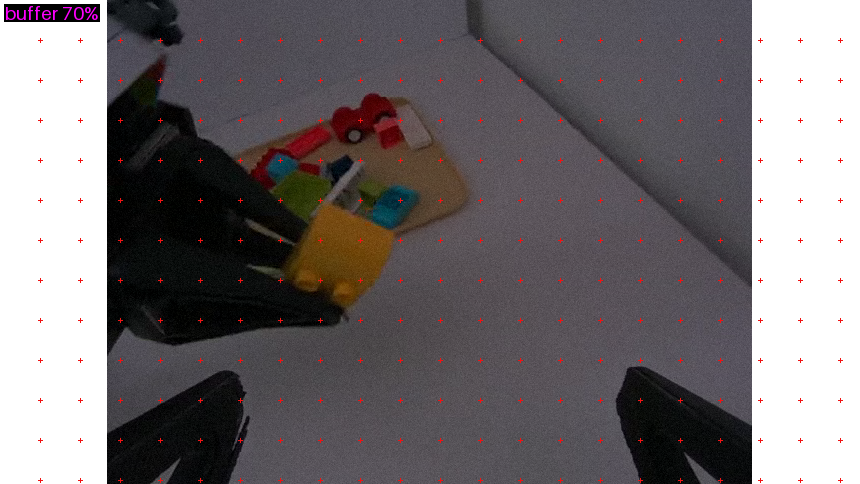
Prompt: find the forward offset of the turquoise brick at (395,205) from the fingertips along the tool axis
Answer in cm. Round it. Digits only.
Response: 37

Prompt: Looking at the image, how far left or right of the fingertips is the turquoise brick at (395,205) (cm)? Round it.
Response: 4 left

